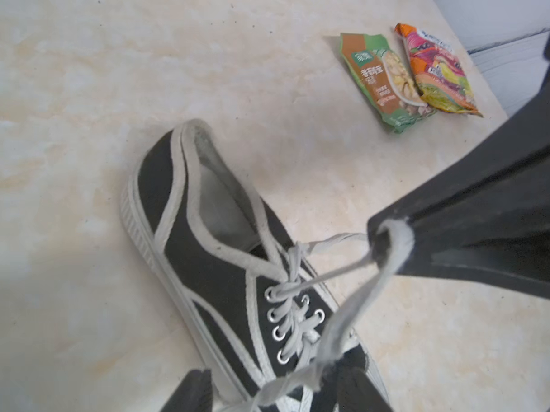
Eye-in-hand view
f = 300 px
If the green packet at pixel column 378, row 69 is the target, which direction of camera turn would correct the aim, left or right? Right
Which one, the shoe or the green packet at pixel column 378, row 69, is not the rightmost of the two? The shoe
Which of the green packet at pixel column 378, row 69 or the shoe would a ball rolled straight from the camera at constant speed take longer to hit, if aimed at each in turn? The green packet
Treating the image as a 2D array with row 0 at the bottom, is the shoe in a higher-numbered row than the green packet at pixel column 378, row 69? No
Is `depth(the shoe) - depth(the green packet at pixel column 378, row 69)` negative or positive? Negative
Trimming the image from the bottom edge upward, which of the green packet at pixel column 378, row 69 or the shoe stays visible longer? The green packet
